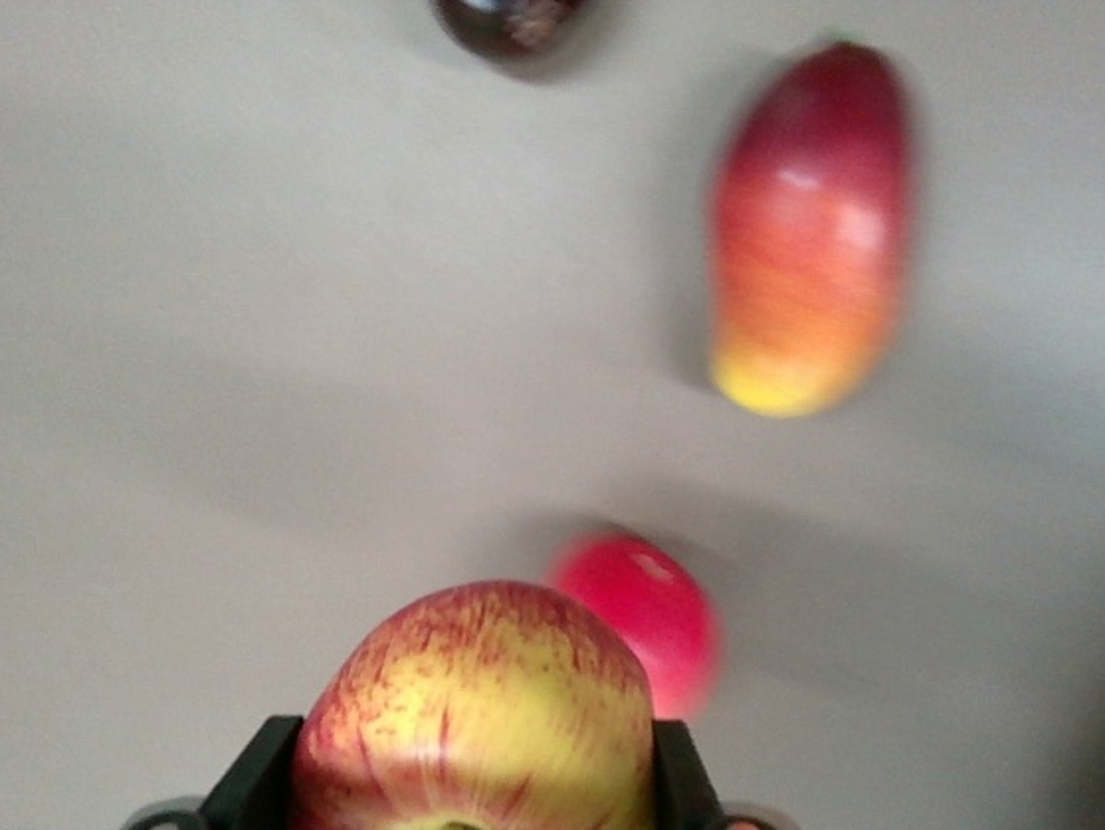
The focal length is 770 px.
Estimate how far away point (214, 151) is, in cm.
32.1
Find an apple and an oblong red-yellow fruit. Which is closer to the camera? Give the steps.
Apple: at (470, 813), depth ≈ 13.0 cm
Oblong red-yellow fruit: at (814, 183), depth ≈ 23.4 cm
Depths: 13.0 < 23.4
Closer to the camera: apple
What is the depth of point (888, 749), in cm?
34.8
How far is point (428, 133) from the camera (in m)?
0.305
